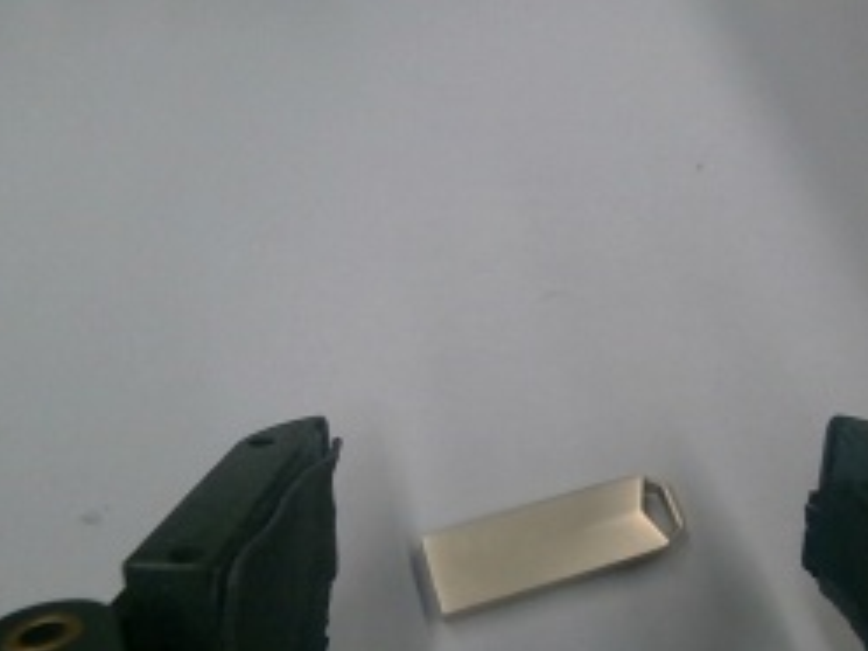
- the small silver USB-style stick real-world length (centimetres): 4.1
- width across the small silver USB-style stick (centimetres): 1.3
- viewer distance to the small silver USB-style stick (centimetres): 11.7
